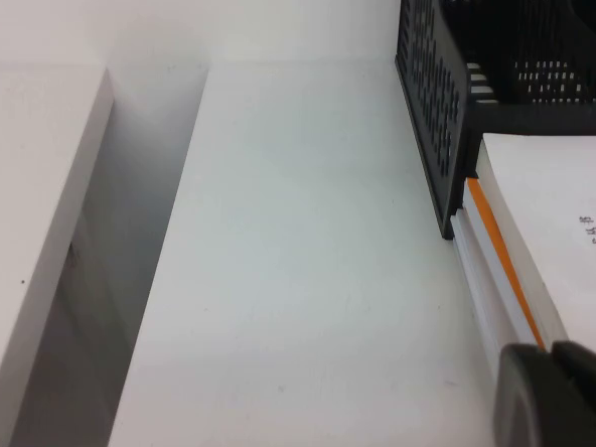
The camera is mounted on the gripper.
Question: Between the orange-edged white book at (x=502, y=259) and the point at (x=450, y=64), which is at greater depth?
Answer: point at (x=450, y=64)

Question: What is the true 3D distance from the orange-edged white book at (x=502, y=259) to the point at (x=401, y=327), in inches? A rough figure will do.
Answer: 3

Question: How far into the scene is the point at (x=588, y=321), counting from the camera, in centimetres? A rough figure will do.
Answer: 24

